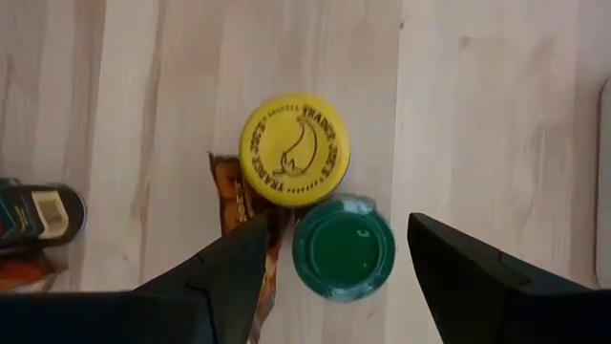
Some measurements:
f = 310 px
**my fingertips and the green-lidded jar at x=343, y=247, less than 4 centimeters apart? Return a boolean.**
true

